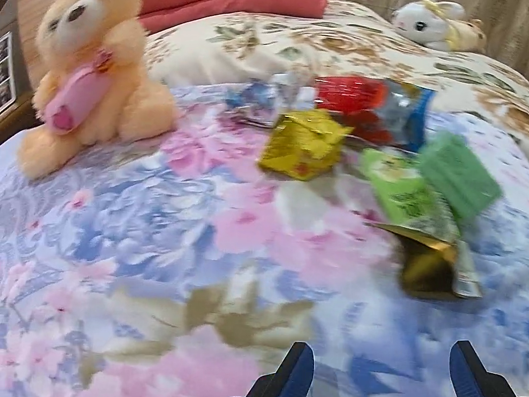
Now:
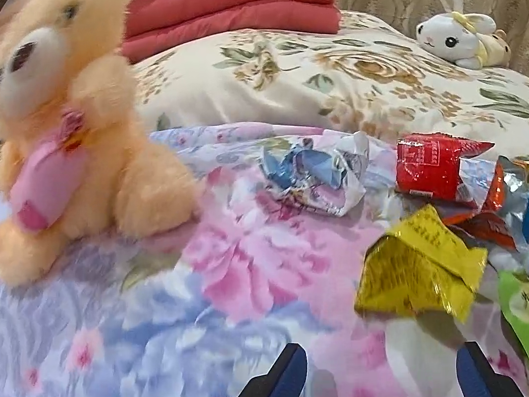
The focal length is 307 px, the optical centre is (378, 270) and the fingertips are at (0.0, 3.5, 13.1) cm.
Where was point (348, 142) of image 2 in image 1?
[283, 77]
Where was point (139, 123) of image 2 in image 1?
[144, 68]
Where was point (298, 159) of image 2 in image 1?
[249, 92]
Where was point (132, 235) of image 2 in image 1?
[129, 138]
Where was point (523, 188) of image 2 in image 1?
[412, 104]
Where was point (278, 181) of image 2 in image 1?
[232, 105]
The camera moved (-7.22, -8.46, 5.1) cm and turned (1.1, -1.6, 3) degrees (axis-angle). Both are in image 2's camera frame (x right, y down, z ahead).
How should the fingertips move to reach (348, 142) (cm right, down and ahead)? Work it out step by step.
Same point in image 1: (283, 77)
Lens distortion: too large to triangulate
Estimated depth ≈ 18.4 cm
Right of the camera ≈ -1.9 cm
Down from the camera ≈ -8.2 cm
Offset = (right, down, depth) − fingertips = (-1.9, -8.2, 18.4) − (0.0, 3.5, 13.1) = (-1.9, -11.7, 5.3) cm
Between the fingers? no
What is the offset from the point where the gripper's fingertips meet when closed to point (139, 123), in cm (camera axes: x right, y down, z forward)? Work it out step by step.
Same point in image 1: (144, 68)
Lens distortion: too large to triangulate
Estimated depth ≈ 14.3 cm
Right of the camera ≈ -16.3 cm
Down from the camera ≈ -10.0 cm
Offset = (right, down, depth) − fingertips = (-16.3, -10.0, 14.3) − (0.0, 3.5, 13.1) = (-16.3, -13.5, 1.2) cm
Between the fingers? no
